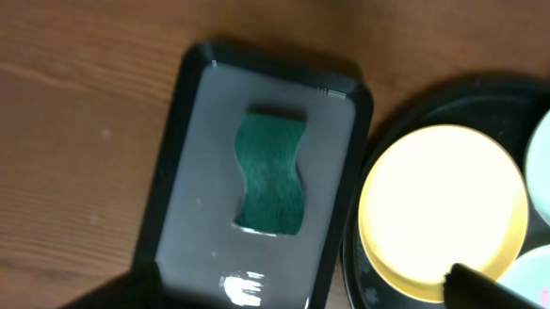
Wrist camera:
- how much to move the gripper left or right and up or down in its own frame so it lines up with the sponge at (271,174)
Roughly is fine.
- left 3 centimetres; down 6 centimetres
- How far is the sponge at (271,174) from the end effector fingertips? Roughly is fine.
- approximately 20 centimetres
